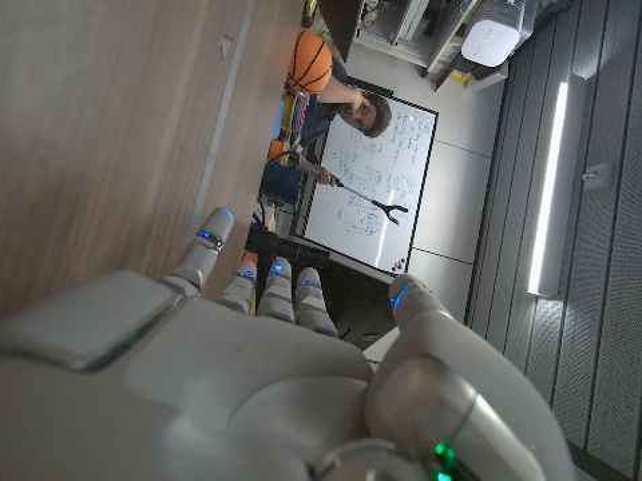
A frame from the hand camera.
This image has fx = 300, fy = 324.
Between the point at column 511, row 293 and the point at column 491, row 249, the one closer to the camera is the point at column 511, row 293.
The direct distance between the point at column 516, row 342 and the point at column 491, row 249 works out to seventy centimetres.
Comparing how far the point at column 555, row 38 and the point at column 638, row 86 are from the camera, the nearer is the point at column 638, row 86.
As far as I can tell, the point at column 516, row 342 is one hundred seventy-eight centimetres from the camera.
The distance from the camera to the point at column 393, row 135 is two hundred twelve centimetres.
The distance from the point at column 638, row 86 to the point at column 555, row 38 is ninety-three centimetres.
